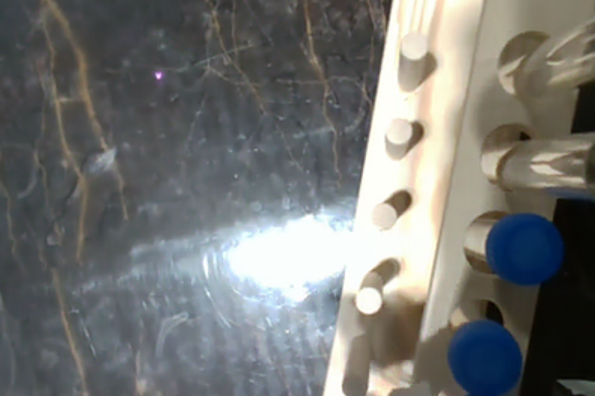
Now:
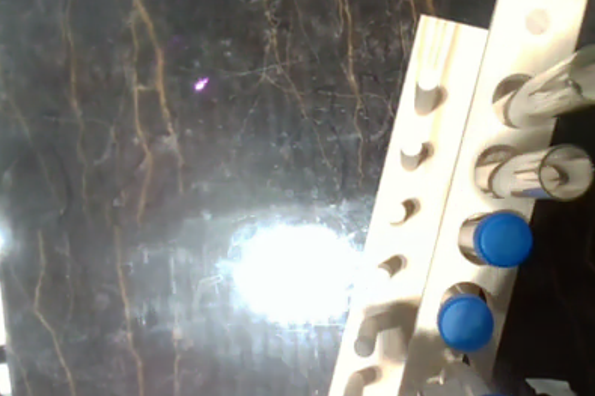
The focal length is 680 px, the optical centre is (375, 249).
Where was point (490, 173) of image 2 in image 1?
[500, 160]
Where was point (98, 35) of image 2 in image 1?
[3, 41]
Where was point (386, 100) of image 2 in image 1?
[358, 82]
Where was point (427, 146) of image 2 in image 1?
[417, 129]
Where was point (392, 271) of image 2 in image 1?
[383, 282]
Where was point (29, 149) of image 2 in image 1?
out of view
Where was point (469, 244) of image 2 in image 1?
[480, 253]
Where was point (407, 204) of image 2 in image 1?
[397, 199]
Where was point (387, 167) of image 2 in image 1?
[369, 158]
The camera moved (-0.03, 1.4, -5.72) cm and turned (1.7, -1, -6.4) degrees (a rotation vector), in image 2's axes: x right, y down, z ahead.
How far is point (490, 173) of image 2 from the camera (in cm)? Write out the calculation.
In image 1: (500, 160)
Lens distortion: small
Corrected for the turn = (500, 160) rotated by (-1.7, 1, 6.4) degrees = (520, 195)
Shift in x = 520 − 490 = 30 px
Pixels from centre = 520 − 375 = 145 px
Depth = (focal length × move right − pixels from centre × move ahead) ÷ shift = (680 × (-0.03) − 145 × (-5.72)) ÷ 30 = (-20.4 − (-829.4)) ÷ 30 = 809 ÷ 30 = 27.0 cm
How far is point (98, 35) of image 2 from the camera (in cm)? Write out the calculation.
In image 1: (3, 41)
Lens distortion: small
Corrected for the turn = (3, 41) rotated by (-1.7, 1, 6.4) degrees = (45, 26)
Shift in x = 45 − 98 = -53 px
Pixels from centre = 45 − 375 = -330 px
Depth = (focal length × move right − pixels from centre × move ahead) ÷ shift = (680 × (-0.03) − (-330) × (-5.72)) ÷ (-53) = (-20.4 − 1887.6) ÷ (-53) = -1908 ÷ (-53) = 36.0 cm
